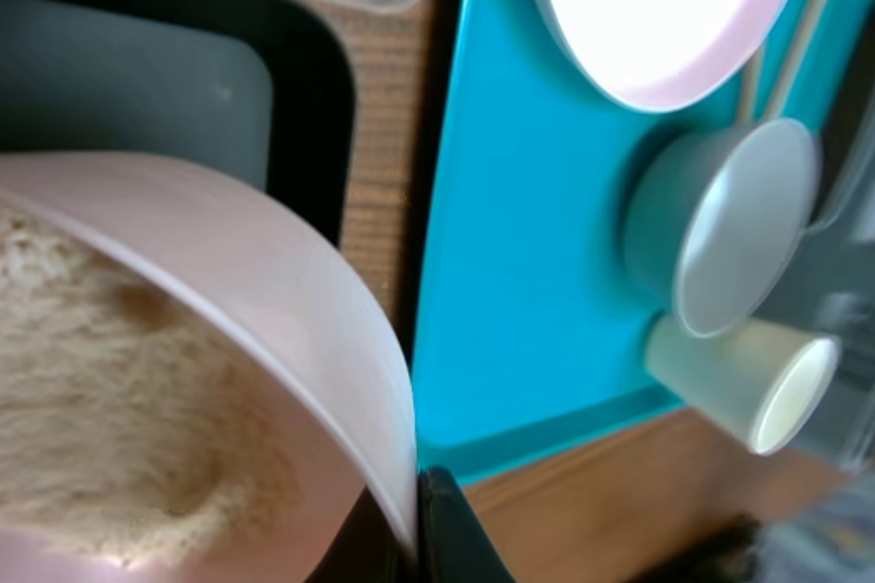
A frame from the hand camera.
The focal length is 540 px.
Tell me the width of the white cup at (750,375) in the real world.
6.8 cm
